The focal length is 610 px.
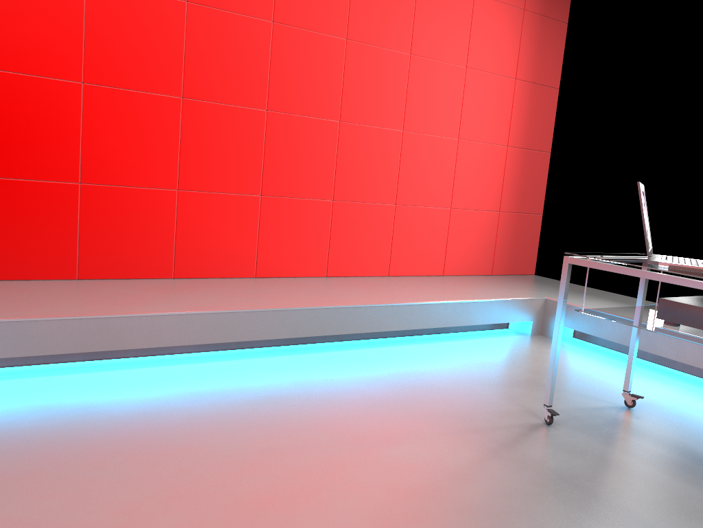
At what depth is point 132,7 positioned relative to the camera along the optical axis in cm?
311

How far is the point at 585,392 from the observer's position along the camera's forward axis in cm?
287

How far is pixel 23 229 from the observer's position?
301 cm

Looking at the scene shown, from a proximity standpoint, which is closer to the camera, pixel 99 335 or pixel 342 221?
pixel 99 335

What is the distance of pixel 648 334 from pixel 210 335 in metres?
2.36

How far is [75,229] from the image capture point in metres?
3.14

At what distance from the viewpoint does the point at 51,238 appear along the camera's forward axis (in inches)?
121

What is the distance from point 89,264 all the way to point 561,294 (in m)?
2.35

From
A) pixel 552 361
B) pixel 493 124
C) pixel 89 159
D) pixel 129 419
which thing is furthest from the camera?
pixel 493 124

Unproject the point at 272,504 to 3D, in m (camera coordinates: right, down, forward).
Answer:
(-0.21, 0.66, 1.66)

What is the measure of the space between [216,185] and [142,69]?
28.4 inches

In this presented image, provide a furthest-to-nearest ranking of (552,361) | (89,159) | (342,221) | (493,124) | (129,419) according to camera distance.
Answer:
1. (493,124)
2. (342,221)
3. (89,159)
4. (552,361)
5. (129,419)

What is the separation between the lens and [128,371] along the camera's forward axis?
2604 mm

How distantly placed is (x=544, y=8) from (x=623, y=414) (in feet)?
10.8

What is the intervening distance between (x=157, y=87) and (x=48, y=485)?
2.21m

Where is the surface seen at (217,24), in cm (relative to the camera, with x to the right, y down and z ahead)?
(-73, -132, 335)

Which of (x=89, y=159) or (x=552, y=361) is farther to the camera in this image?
(x=89, y=159)

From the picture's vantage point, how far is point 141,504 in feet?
5.27

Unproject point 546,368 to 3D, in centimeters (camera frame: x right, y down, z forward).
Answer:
(103, 55, 322)

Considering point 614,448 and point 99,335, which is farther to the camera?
point 99,335

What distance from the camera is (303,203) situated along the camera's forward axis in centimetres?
380

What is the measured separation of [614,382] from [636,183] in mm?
1806

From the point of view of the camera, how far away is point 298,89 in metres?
3.66
